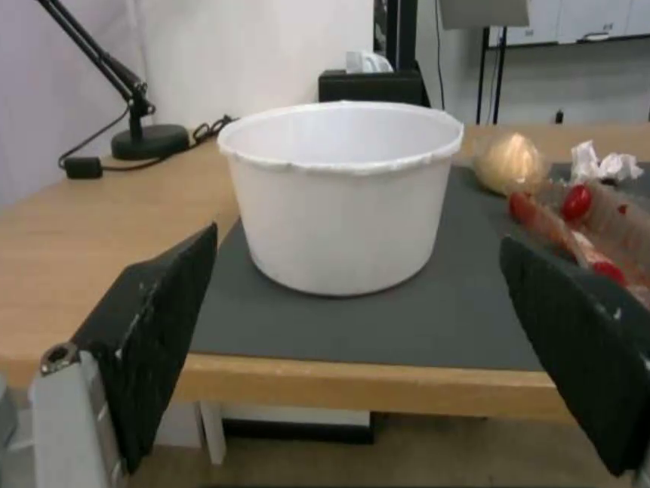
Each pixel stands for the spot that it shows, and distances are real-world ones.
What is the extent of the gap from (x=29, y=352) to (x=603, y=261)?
1.462ft

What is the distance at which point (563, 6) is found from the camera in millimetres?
2512

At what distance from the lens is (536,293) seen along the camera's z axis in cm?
10.6

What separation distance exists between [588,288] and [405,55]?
91.9 centimetres

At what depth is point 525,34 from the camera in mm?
2571

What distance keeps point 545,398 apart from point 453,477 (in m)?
0.985

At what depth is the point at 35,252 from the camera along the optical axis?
0.407 metres

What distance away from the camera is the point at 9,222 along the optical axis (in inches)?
18.63

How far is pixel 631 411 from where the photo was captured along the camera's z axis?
0.075 metres

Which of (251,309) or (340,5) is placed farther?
(340,5)

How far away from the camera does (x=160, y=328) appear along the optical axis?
91 mm

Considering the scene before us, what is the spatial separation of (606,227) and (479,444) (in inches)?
38.10

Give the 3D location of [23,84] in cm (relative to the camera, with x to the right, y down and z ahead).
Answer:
(-71.3, -28.2, 86.6)

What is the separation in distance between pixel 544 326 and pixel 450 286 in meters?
0.215

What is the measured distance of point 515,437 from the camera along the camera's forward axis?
116.6 centimetres

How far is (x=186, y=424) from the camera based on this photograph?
1.166 meters

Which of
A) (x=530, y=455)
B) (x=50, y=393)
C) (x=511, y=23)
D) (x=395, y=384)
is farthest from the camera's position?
(x=511, y=23)

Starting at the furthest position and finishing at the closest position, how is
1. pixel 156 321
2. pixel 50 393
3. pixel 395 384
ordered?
1. pixel 395 384
2. pixel 156 321
3. pixel 50 393

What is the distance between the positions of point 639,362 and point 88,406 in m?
0.107

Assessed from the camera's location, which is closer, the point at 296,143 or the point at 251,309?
the point at 251,309

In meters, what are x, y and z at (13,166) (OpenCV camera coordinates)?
(-0.794, -0.148, 0.934)

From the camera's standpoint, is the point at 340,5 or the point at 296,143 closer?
the point at 296,143

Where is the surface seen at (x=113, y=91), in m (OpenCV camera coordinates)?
(-0.488, -0.266, 0.847)
